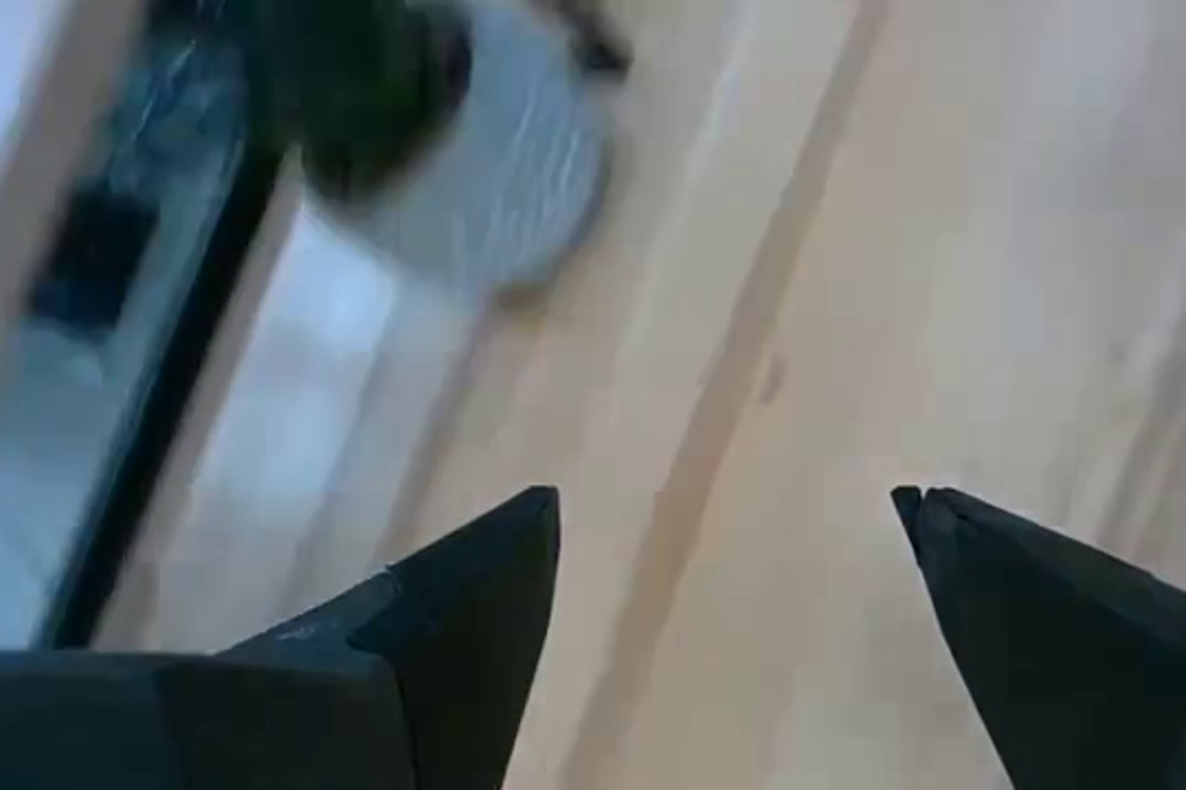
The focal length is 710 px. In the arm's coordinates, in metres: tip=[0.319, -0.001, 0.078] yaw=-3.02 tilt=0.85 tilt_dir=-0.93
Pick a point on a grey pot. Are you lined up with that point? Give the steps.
Grey pot: at (477, 152)
Going straight down, the gripper lands at: (875, 585)
Offset right in the image ≈ -0.088 m
Offset up in the image ≈ 0.126 m
Image right, in the arm's axes = (cos(yaw), sin(yaw)) = (cos(-3.02), sin(-3.02)) = (-0.993, -0.121)
Image up, in the arm's axes = (-sin(yaw), cos(yaw)) = (0.121, -0.993)
Move = offset right × image right + offset up × image up = -0.088 × (-0.993, -0.121) + 0.126 × (0.121, -0.993) = (0.103, -0.114) m
Goal = tip + move = (0.319, -0.001) + (0.103, -0.114) = (0.422, -0.115) m
Length of the move = √(0.103² + (-0.114)²) = 0.154 m
Lined up (within 0.02 m)? 0.154 ≥ 0.02, so no
